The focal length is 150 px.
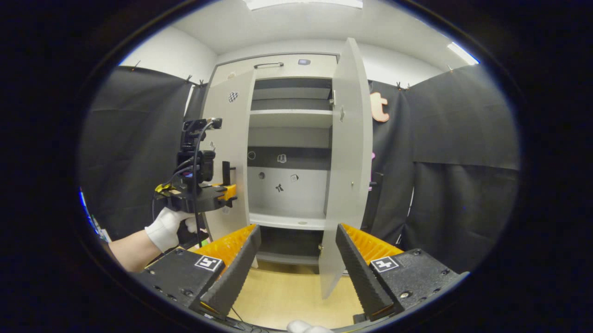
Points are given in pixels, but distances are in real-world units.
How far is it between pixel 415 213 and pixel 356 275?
1.246m

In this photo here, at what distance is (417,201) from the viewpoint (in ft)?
2.838

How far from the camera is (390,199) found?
3.233ft

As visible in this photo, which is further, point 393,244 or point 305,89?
point 393,244

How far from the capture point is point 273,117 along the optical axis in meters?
0.537

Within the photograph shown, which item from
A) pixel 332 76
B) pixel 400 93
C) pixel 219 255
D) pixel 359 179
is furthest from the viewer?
pixel 400 93

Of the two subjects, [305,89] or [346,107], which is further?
[305,89]

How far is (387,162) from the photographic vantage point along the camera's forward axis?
37.99 inches

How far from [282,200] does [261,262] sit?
45.7 cm

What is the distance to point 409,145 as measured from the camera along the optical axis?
91.7cm

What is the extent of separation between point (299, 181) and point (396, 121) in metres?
0.910

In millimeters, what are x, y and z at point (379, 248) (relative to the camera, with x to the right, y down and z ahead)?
(61, 67, 85)

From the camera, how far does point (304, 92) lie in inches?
23.70

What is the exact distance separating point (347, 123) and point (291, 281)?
80.8cm

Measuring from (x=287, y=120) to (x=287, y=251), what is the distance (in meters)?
0.706

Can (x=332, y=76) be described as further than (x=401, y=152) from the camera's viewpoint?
No

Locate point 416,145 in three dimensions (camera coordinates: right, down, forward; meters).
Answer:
(0.929, -0.219, 0.874)

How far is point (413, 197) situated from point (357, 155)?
44.70 inches

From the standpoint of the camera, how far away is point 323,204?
831 millimetres

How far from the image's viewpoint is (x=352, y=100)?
0.230m

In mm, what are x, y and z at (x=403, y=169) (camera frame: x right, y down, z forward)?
(818, -1, 945)

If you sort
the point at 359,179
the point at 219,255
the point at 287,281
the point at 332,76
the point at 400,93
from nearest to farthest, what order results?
1. the point at 219,255
2. the point at 359,179
3. the point at 332,76
4. the point at 287,281
5. the point at 400,93

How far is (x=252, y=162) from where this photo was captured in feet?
2.721
